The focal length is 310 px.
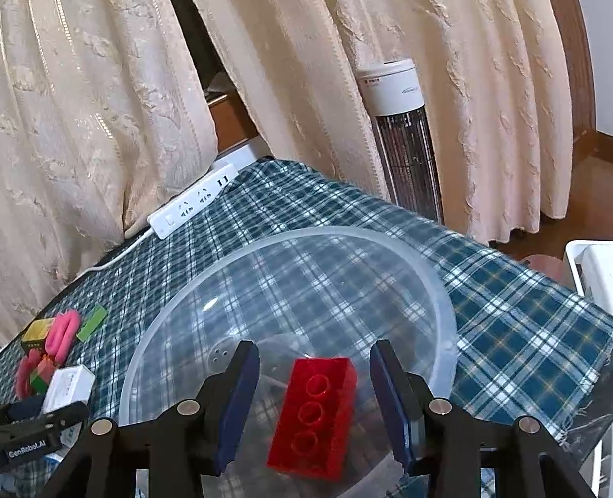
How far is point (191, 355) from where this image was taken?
232 millimetres

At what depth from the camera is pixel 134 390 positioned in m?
0.182

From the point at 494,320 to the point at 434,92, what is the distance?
2.368ft

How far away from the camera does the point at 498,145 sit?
0.823 meters

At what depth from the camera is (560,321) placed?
0.417 ft

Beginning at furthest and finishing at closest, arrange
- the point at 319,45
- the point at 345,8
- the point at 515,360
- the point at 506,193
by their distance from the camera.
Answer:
the point at 506,193 > the point at 345,8 > the point at 319,45 > the point at 515,360

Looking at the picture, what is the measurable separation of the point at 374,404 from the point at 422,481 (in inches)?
2.06

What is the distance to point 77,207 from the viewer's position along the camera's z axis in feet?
1.443

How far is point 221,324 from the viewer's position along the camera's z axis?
251mm

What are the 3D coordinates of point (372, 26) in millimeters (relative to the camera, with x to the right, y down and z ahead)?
(153, -544, 591)

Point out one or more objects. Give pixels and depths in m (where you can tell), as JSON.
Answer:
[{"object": "clear bowl", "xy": [435, 297]}, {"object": "red brick", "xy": [312, 416], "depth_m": 0.133}]

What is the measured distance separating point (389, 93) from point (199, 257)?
43.3cm

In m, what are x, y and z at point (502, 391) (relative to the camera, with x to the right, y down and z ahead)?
(0.097, 0.069, 0.118)

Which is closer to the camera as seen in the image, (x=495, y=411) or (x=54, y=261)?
(x=495, y=411)

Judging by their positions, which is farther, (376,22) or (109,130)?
(376,22)

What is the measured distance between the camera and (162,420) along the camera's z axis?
0.067 metres

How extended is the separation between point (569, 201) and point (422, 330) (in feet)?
5.258

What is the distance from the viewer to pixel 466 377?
13.4cm
